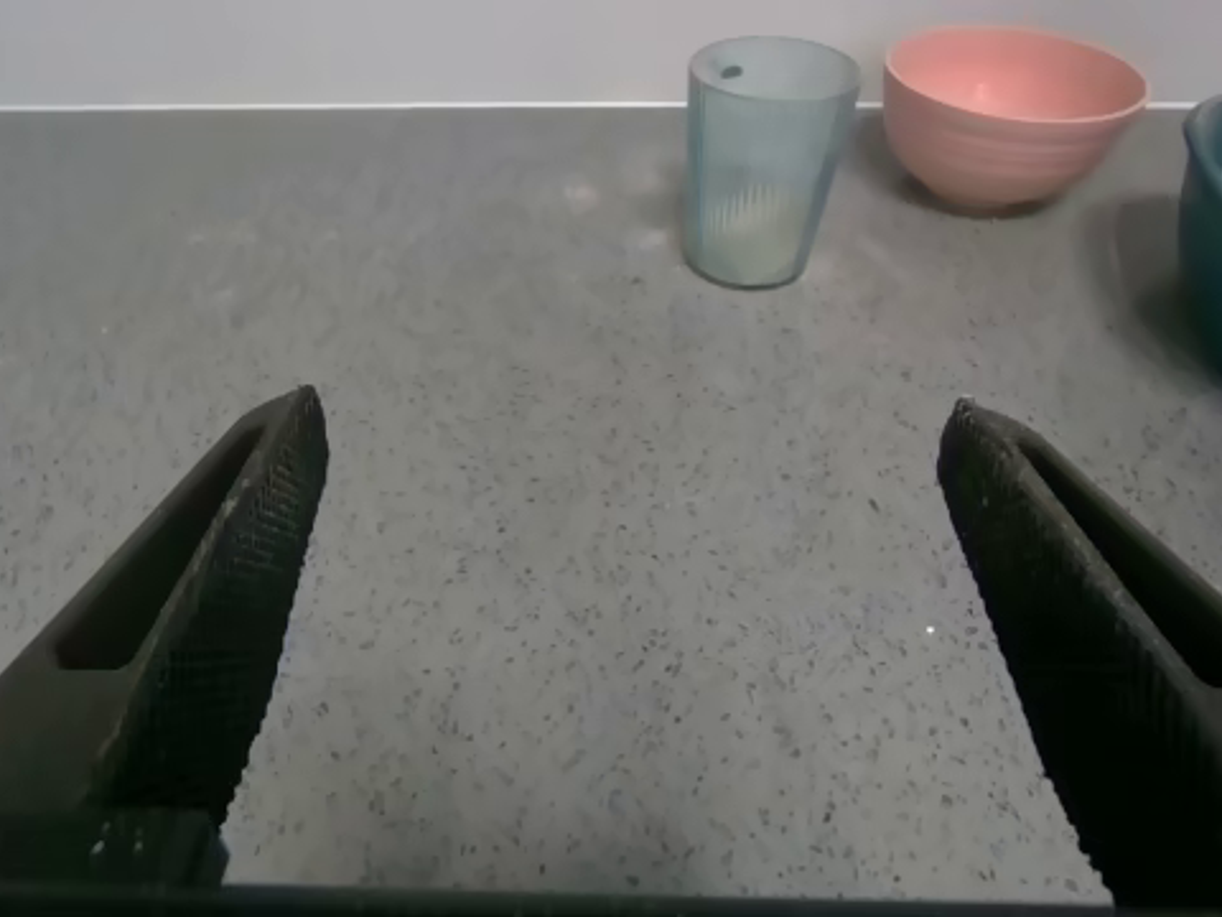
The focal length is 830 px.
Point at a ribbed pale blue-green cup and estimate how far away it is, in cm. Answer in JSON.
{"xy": [742, 151], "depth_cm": 39.6}
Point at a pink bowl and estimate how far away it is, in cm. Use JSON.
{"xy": [1009, 141], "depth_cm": 44.5}
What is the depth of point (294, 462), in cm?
10.6
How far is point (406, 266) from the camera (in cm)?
48.0
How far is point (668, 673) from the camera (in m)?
0.291
